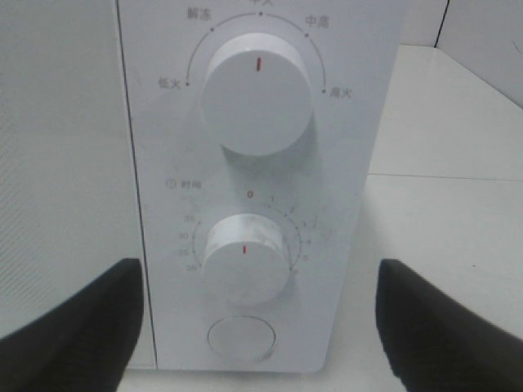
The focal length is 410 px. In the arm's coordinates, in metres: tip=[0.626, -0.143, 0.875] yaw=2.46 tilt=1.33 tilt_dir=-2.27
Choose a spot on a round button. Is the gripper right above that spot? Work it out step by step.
Round button: at (240, 337)
Spot straight below the gripper: below the picture
Offset right in the picture ≈ 0.000 m
Offset up in the picture ≈ 0.050 m
Picture right, in the arm's axes = (cos(yaw), sin(yaw)) = (cos(2.46), sin(2.46)) = (-0.777, 0.630)
Picture up, in the arm's axes = (-sin(yaw), cos(yaw)) = (-0.630, -0.777)
Move = offset right × picture right + offset up × picture up = 0.000 × (-0.777, 0.630) + 0.050 × (-0.630, -0.777) = (-0.032, -0.039) m
New position = tip + move = (0.626, -0.143) + (-0.032, -0.039) = (0.594, -0.182) m
Length of the move = √((-0.032)² + (-0.039)²) = 0.050 m
Lined up (within 0.02 m)? 0.050 ≥ 0.02, so no
